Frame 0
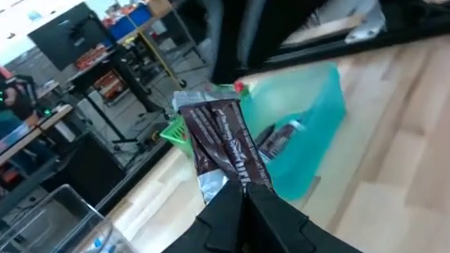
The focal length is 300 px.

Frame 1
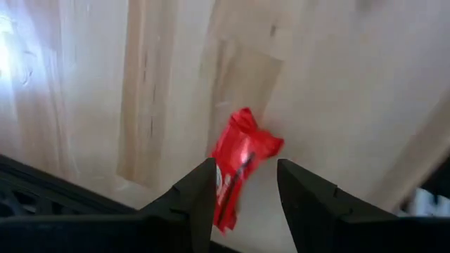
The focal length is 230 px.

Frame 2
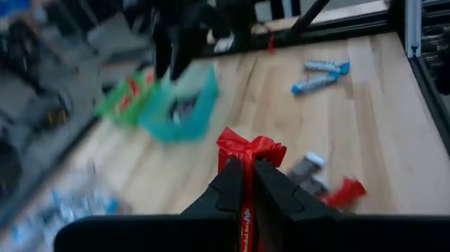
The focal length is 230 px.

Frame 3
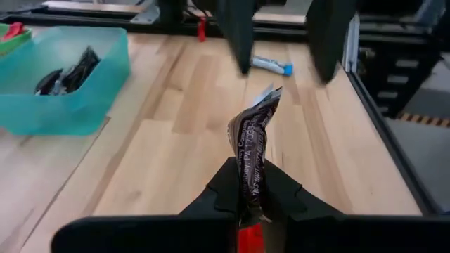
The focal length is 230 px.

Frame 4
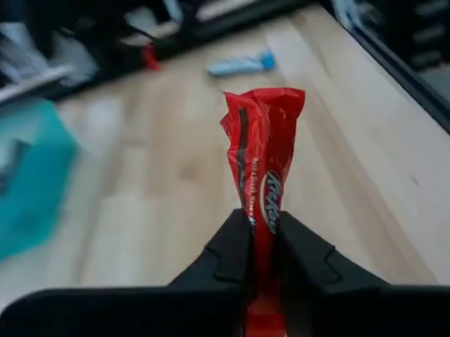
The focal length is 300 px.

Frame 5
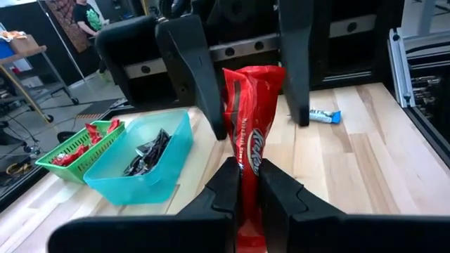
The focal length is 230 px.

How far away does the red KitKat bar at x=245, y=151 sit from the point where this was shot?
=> 9.2 cm
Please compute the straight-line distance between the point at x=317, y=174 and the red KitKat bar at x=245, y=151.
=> 26.1 cm
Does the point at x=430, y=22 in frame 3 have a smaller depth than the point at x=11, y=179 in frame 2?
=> yes
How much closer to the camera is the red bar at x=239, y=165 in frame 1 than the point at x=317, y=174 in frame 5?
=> 18.8 cm
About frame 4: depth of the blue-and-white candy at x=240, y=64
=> 39.2 cm
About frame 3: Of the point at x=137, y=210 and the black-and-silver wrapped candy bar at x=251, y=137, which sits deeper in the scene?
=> the point at x=137, y=210
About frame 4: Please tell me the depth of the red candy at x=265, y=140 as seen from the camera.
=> 9.4 cm
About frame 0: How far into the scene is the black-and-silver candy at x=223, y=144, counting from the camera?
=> 12.6 cm
